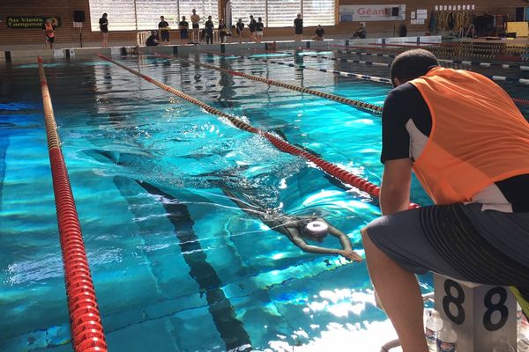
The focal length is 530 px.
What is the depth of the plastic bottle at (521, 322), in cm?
187.0
